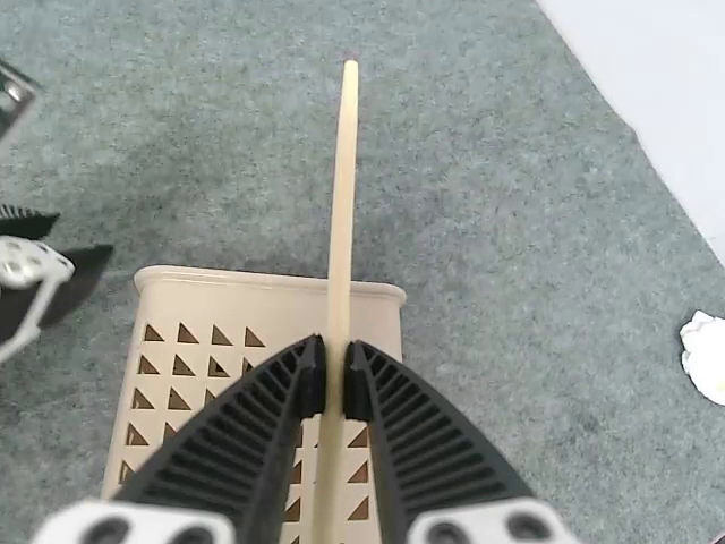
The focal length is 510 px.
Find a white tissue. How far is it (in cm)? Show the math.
Position in the image: (704, 334)
Edge pixels: (702, 312), (702, 393)
Apparent size = 393 - 312 = 81 px
Real size: about 6.5 cm
Depth = focal length * real size / apparent size = 510 * 6.5 / 81 = 40.9 cm
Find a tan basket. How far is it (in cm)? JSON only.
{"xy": [207, 323], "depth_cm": 24.3}
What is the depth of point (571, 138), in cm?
45.0
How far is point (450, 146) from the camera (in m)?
0.416
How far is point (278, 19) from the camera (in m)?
0.430
